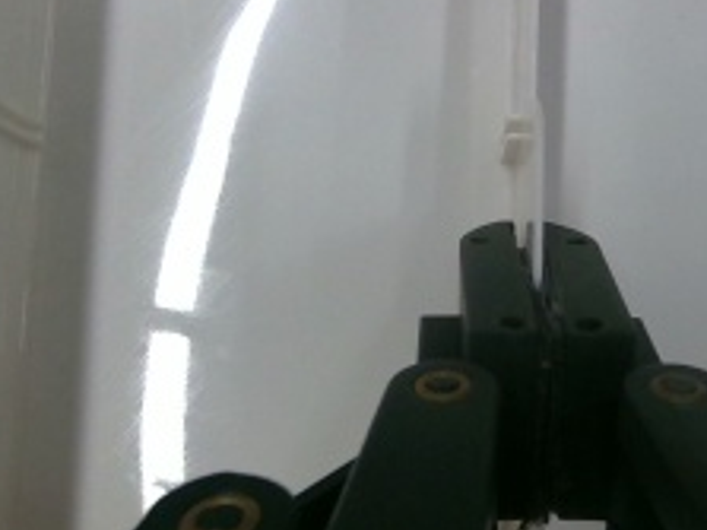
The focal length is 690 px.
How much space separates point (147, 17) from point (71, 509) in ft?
0.43

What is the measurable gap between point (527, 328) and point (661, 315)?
103mm

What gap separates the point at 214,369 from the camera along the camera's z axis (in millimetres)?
187

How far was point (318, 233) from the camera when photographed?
0.19 m

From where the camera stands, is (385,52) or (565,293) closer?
(565,293)

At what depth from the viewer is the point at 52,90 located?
0.20m

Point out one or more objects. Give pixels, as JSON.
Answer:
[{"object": "thin white divider", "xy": [527, 103]}]

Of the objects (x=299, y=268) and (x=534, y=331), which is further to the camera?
(x=299, y=268)

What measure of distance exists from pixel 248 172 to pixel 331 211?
2.4 cm

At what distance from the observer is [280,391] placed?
0.599 feet

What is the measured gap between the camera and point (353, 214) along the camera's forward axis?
185 mm

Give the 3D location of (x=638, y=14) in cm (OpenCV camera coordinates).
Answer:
(7.8, -6.9, 18.0)

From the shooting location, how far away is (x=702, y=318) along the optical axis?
16.8 centimetres

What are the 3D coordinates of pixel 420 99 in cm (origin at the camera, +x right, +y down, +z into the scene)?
(1.8, -4.4, 18.6)

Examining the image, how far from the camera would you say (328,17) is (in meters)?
0.19

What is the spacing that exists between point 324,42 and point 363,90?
17mm

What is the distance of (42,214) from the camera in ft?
0.65
